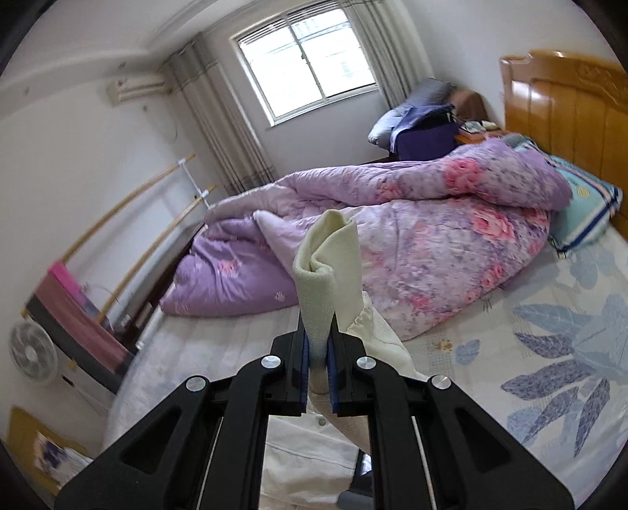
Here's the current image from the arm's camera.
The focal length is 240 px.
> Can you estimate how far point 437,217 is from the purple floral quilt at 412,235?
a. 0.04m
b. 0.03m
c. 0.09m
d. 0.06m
c
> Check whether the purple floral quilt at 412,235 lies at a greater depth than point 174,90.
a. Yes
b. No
b
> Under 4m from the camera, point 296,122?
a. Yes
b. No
a
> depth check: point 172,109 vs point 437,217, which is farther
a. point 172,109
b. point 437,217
a
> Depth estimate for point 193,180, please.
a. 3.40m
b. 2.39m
b
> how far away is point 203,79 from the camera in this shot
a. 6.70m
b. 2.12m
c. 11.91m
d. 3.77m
b
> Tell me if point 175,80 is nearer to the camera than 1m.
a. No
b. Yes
a
